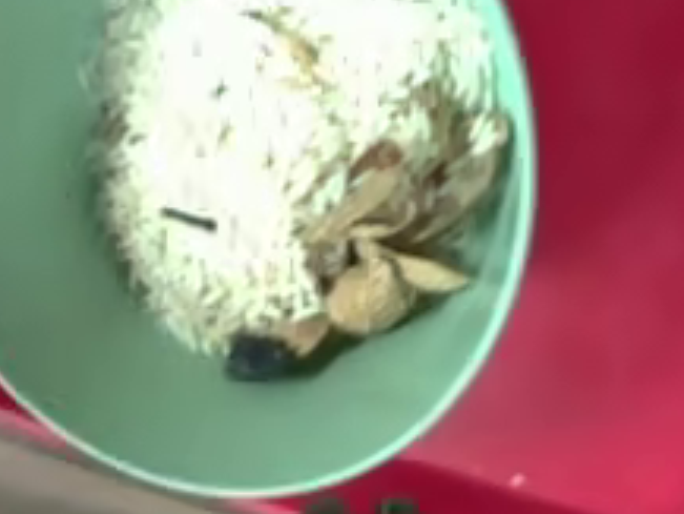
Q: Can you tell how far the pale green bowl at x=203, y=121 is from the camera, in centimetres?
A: 19.5 centimetres
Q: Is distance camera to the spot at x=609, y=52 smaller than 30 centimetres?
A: yes
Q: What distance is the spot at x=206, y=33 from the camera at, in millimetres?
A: 192 millimetres
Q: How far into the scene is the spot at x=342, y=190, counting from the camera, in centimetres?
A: 18.5 centimetres
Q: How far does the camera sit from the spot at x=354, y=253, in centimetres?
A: 19.4 centimetres
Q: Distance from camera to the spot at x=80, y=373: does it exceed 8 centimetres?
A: yes
